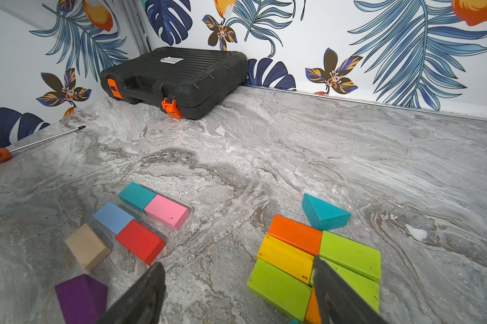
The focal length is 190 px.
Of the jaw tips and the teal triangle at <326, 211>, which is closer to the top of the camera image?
the teal triangle at <326, 211>
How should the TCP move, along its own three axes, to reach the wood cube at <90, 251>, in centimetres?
left by 19.3 / down by 11.2 / forward by 10.5
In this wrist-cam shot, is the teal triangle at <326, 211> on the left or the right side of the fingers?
right
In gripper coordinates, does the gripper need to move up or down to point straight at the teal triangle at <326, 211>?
down
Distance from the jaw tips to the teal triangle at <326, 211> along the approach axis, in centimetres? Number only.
12.4
